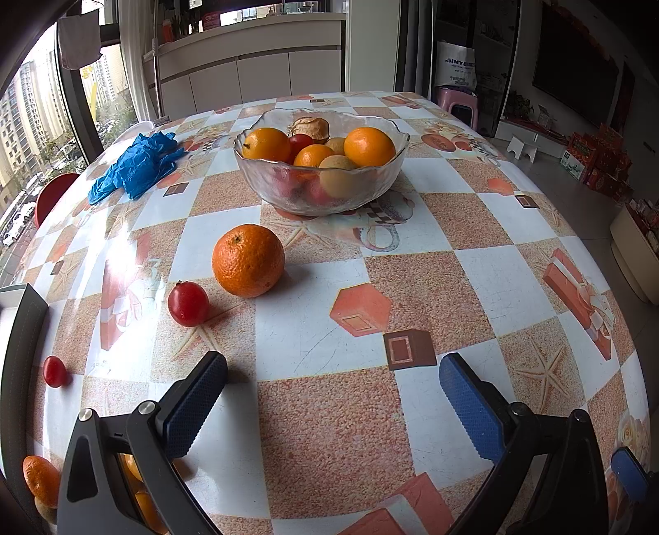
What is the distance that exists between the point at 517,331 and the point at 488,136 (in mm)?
2304

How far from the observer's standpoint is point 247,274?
114 millimetres

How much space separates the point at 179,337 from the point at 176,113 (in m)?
1.581

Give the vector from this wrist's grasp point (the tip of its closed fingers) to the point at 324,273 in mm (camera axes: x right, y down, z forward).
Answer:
(-4, -39, 13)

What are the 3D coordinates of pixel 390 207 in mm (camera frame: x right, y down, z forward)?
(43, -56, 181)

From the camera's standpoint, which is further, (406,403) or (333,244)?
(333,244)

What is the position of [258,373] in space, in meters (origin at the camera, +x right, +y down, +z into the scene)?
(-0.035, 0.042, 0.109)

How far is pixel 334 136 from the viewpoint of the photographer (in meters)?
0.198

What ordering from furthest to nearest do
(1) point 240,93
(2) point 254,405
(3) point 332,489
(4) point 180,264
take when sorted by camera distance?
(1) point 240,93
(4) point 180,264
(2) point 254,405
(3) point 332,489

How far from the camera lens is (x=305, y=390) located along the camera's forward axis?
10.5 cm

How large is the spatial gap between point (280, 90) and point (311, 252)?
4.727ft

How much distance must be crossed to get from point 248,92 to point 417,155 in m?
1.367

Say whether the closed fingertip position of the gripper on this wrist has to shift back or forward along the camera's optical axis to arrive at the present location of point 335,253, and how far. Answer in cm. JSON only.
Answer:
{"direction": "forward", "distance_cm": 2.2}

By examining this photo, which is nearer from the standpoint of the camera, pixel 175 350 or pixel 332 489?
pixel 332 489

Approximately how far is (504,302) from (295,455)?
14.1cm

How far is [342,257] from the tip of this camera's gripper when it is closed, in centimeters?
5.3

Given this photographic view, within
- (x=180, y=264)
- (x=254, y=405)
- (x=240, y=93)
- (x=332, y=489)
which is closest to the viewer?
(x=332, y=489)

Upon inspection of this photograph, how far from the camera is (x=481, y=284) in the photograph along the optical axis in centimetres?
13.8

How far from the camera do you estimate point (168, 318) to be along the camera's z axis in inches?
4.90

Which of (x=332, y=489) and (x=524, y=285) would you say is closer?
(x=332, y=489)

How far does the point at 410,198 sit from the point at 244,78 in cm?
142.3

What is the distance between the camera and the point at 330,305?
0.430 feet

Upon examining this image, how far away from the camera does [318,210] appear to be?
0.158 meters

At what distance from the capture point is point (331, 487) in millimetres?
79

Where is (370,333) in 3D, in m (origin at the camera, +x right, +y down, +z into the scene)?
(0.019, 0.026, 0.122)

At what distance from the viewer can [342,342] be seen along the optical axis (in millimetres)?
119

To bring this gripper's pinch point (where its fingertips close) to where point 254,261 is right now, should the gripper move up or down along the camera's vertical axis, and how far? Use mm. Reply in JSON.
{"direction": "up", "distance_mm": 44}
